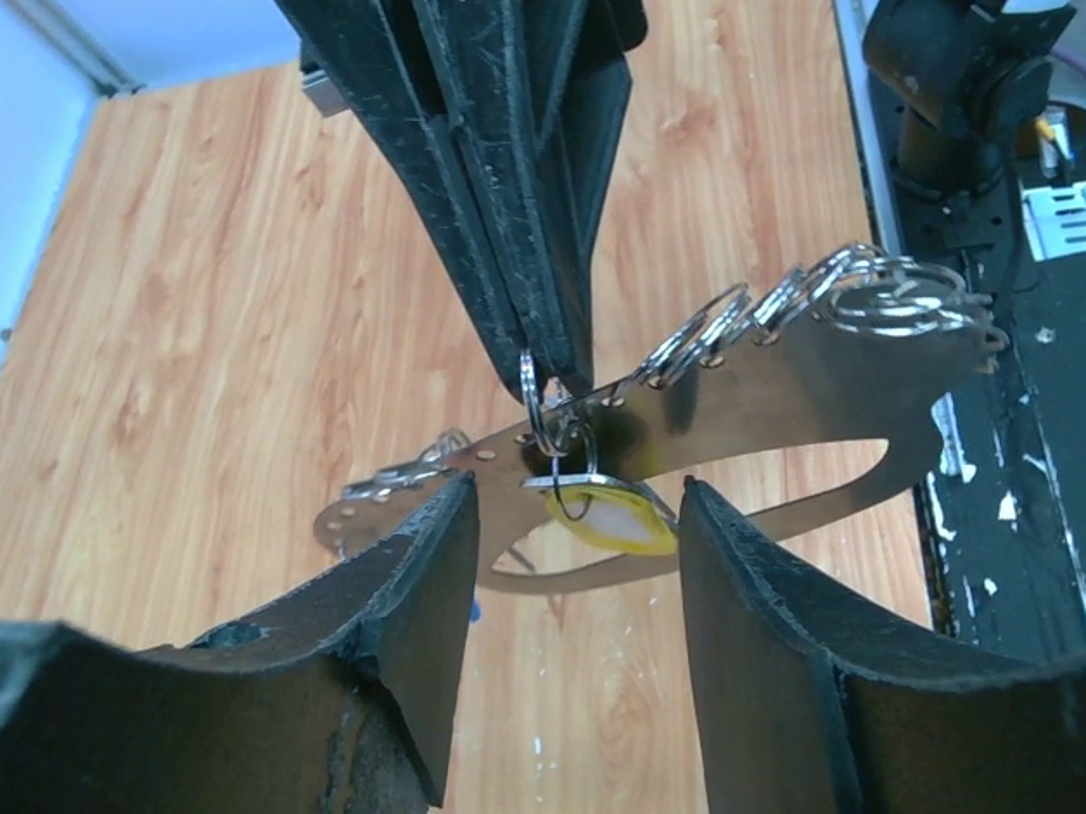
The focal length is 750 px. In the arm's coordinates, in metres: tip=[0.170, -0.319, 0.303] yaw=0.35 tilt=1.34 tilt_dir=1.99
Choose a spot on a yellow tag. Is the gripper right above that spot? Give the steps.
Yellow tag: at (619, 527)
Spot straight below the gripper: (578, 493)
Gap right in the picture ≈ 0.006 m
Gap up in the picture ≈ -0.005 m
Picture right, in the arm's axes = (cos(yaw), sin(yaw)) = (cos(0.35), sin(0.35)) = (0.939, 0.343)
Picture up, in the arm's axes = (-sin(yaw), cos(yaw)) = (-0.343, 0.939)
Move = gap right × picture right + gap up × picture up = 0.006 × (0.939, 0.343) + (-0.005) × (-0.343, 0.939) = (0.007, -0.003) m
Goal = tip + move = (0.170, -0.319) + (0.007, -0.003) = (0.177, -0.322) m
Length of the move = √(0.007² + (-0.003)²) = 0.008 m
Lined up (within 0.02 m)? 0.008 < 0.02, so yes
